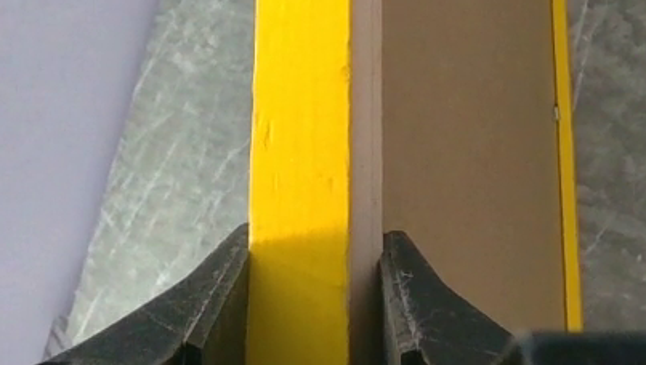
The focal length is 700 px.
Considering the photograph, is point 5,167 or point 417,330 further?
point 5,167

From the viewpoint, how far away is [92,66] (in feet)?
2.787

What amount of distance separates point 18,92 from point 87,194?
16.2 cm

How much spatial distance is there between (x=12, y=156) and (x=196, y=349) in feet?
2.714

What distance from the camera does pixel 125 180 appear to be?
858 mm

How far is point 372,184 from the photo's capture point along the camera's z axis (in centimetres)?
12.9

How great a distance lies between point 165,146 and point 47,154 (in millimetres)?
169

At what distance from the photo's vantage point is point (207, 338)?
0.288ft

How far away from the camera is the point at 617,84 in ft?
1.333

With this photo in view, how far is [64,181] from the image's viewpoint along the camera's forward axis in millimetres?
884

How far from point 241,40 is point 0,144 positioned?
32.8 centimetres

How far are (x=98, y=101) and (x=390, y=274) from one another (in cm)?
81.9

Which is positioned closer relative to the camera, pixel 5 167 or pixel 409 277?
pixel 409 277

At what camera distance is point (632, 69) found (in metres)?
0.400

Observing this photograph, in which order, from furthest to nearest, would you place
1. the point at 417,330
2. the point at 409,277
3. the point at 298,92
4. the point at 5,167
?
1. the point at 5,167
2. the point at 298,92
3. the point at 409,277
4. the point at 417,330

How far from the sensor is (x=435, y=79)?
0.629 feet

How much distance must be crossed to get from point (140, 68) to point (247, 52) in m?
0.230

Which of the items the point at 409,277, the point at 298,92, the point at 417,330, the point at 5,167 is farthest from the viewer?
the point at 5,167

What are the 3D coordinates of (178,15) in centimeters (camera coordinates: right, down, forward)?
(-16.7, -19.5, 80.8)

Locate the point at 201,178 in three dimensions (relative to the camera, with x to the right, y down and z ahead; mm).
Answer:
(-126, -5, 734)

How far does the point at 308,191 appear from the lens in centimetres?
12.6

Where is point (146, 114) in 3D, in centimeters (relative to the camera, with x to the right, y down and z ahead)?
(-21.0, -8.2, 83.9)
